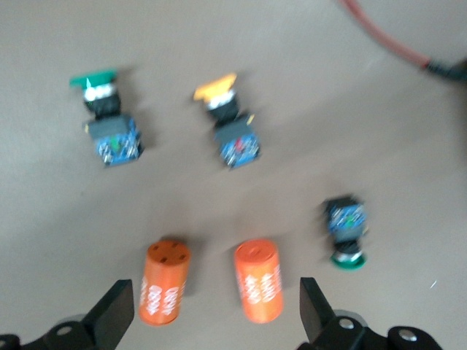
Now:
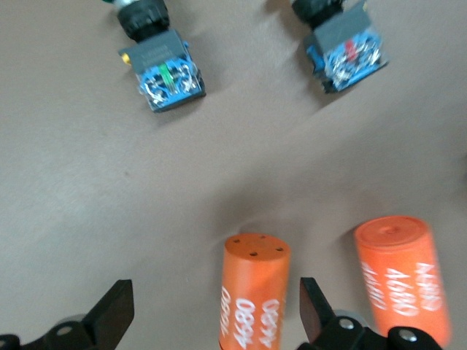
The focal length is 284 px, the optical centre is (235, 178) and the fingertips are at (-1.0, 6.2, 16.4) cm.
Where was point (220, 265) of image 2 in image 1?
[146, 259]
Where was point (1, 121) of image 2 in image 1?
out of view
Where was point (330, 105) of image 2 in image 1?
[227, 170]
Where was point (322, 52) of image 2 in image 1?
[220, 143]
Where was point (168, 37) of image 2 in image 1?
[118, 120]
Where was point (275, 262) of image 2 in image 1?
[177, 266]
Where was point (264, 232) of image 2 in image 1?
[178, 239]
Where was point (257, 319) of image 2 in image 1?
[163, 297]
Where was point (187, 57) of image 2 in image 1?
[130, 132]
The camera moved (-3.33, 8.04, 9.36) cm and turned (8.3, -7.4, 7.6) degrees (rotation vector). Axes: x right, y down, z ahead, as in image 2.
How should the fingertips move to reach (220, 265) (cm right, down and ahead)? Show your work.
Same point in image 1: (146, 259)
Lens distortion: small
Without the rotation = (146, 259) rotated by (-8.3, 7.4, -7.6) degrees = (195, 312)
Shift in y = 312 - 265 = 47 px
Pixels from centre = 312 - 178 = 134 px
Depth = (focal length × move down - pixels from centre × move ahead) / shift = (284 × 8.04 - 134 × 9.36) / 47 = (2283.36 - 1254.24) / 47 = 1029.12 / 47 = 21.9 cm
Right of the camera = (x - centre x) × depth / focal length = (220 - 235) × 21.9 / 284 = -1.2 cm
Down from the camera = (y - centre y) × depth / focal length = (265 - 178) × 21.9 / 284 = 6.7 cm
From the fingertips = (right, down, depth) - fingertips = (-1.2, 6.7, 21.9) - (-1.0, 6.2, 16.4) = (-0.2, 0.5, 5.5) cm
Would closing now pinch that exact spot? no
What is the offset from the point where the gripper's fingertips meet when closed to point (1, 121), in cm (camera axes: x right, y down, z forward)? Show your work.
Same point in image 1: out of view, so can't triangulate
Estimated depth ≈ 19.6 cm
Right of the camera ≈ -16.4 cm
Down from the camera ≈ -4.0 cm
From the fingertips = (right, down, depth) - fingertips = (-16.4, -4.0, 19.6) - (-1.0, 6.2, 16.4) = (-15.4, -10.2, 3.2) cm
Would closing now pinch that exact spot? no
